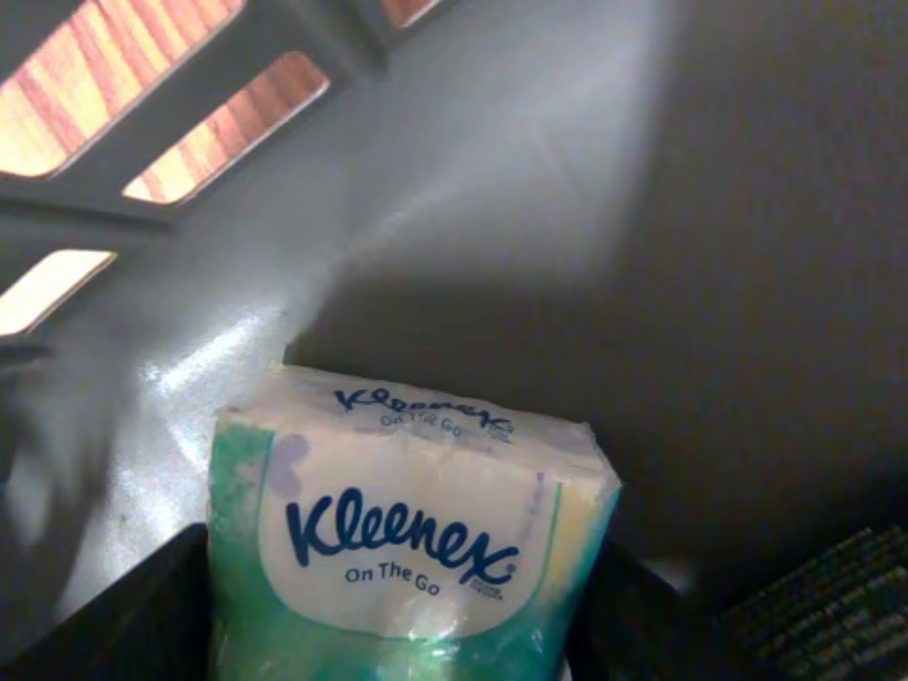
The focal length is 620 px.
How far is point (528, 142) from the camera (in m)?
0.094
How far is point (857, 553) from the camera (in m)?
0.093
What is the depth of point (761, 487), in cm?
9.7
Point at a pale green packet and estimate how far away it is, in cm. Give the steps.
Location: (413, 502)
Endpoints: (210, 524), (606, 524)
Size in the image = 606 - 210 = 396 px
Physical size ≈ 4.8 cm
Depth = focal length · physical size / size in the image = 620 · 4.8 / 396 = 7.5 cm
